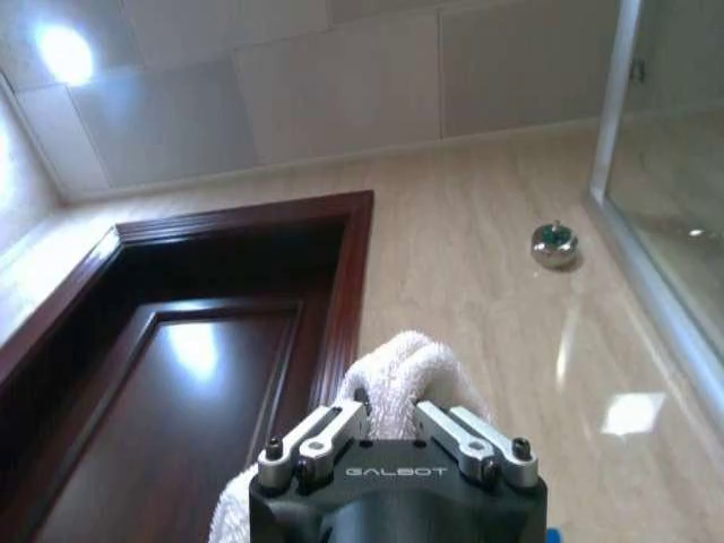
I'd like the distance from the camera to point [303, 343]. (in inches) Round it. 36 in or so.
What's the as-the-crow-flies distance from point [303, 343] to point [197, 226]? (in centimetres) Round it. Straight line: 48 cm.
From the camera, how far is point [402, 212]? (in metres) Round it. About 1.02 m.
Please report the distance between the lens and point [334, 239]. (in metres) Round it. I'd say 1.05 m.
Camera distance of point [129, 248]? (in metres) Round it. 1.14 m from the camera.
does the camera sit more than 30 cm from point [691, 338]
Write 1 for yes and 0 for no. 1
